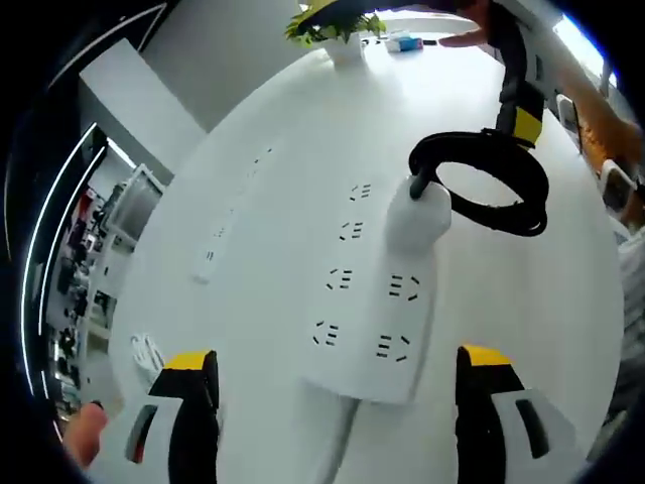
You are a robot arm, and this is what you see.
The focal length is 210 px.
pixel (248,238) z distance from camera ... 27.8 cm
depth to pixel (406,100) ... 31.0 cm
3D distance between pixel (339,392) and pixel (220,109) ... 344.6 cm
nearer item, pixel (220,109) vs pixel (162,328) ... Pixel (162,328)
estimated depth of pixel (273,357) ... 19.1 cm
closer to viewer pixel (471,372) vs pixel (339,392) ... Pixel (471,372)
line length pixel (471,372) to pixel (248,238) ... 28.4 cm
